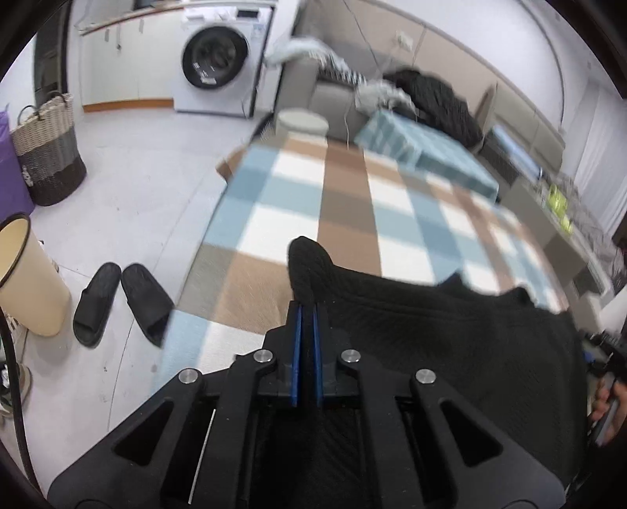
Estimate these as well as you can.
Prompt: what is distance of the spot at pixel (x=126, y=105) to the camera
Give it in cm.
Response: It's roughly 172.7 cm from the lens.

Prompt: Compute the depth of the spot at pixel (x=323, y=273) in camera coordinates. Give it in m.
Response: Depth: 0.200 m.

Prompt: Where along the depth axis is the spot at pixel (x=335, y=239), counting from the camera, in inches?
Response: 10.4 in or so.

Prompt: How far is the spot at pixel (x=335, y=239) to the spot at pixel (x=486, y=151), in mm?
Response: Best guess: 2994 mm.

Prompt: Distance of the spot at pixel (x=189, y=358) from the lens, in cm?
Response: Its depth is about 14.7 cm.

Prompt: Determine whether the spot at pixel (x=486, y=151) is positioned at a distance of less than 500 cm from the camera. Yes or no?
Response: yes

